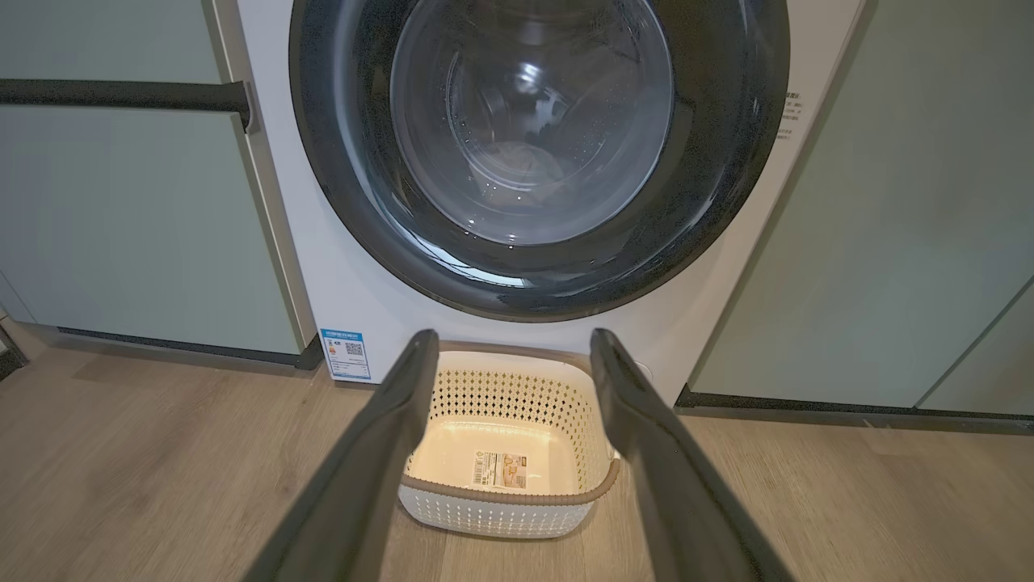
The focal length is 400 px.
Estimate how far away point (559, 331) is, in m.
0.574
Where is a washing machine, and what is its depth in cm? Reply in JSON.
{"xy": [536, 148], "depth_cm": 44.8}
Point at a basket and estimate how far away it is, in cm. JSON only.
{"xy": [511, 466], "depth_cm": 58.8}
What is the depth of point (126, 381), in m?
0.681
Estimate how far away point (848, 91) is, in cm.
37.1
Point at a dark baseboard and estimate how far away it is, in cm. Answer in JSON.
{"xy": [303, 360], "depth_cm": 69.4}
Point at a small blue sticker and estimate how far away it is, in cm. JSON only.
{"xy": [342, 342], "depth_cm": 61.4}
